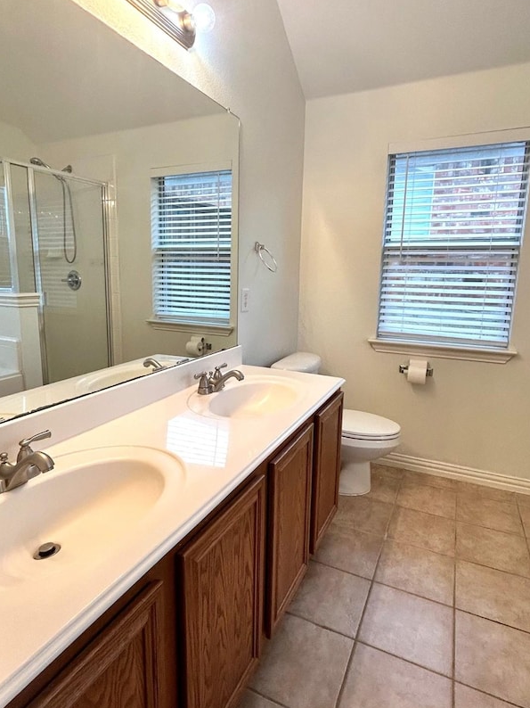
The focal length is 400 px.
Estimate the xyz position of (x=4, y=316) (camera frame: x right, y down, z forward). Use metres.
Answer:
(-0.64, -0.09, 0.99)

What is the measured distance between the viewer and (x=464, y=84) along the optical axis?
223 centimetres

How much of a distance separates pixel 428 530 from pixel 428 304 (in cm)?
132

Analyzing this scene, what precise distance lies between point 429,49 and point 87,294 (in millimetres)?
2241

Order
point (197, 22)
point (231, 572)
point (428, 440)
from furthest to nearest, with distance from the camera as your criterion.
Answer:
1. point (428, 440)
2. point (197, 22)
3. point (231, 572)

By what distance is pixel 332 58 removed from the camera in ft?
7.46

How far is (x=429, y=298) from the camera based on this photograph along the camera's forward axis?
8.39ft

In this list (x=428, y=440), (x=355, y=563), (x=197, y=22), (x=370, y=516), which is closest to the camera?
(x=197, y=22)

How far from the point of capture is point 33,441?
3.17ft

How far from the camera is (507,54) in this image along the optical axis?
2.09 meters

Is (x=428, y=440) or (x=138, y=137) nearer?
(x=138, y=137)

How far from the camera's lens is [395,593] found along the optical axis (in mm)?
1728

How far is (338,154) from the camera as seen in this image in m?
2.58

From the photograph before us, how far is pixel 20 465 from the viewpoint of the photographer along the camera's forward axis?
2.82 ft

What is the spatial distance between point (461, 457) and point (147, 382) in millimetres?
2144

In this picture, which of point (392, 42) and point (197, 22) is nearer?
point (197, 22)

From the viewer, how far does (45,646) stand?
53 centimetres

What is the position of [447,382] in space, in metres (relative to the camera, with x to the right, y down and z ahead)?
(1.16, 0.18, 2.57)

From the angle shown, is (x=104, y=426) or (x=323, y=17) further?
(x=323, y=17)

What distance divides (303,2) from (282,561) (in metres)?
2.57

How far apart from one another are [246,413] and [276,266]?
1052 millimetres

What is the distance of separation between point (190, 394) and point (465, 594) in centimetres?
143

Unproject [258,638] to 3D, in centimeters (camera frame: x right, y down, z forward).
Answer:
(-2, 84, 122)
